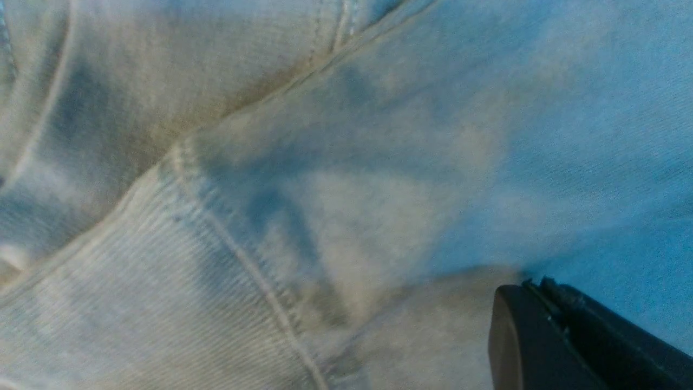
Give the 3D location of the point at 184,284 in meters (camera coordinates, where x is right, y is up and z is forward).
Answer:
(-0.037, -0.019, 0.110)

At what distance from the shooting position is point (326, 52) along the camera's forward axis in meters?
0.099

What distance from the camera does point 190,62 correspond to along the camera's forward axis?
0.315 ft

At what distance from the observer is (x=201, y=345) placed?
11.9 centimetres

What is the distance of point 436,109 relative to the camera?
0.346 ft

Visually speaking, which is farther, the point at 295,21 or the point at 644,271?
the point at 644,271

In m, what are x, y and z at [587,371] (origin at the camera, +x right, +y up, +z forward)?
(0.041, -0.030, 0.085)

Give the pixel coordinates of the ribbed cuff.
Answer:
[162,281]

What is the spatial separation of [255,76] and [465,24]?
0.043 meters

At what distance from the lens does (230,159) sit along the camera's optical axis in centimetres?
10.2

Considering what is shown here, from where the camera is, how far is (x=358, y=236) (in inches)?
4.47

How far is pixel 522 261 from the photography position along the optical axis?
12.3 centimetres

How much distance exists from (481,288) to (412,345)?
0.024 meters

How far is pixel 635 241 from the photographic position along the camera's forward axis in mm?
125

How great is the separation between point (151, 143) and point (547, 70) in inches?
3.32

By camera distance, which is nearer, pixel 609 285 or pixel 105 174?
pixel 105 174

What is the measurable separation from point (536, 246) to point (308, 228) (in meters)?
0.057
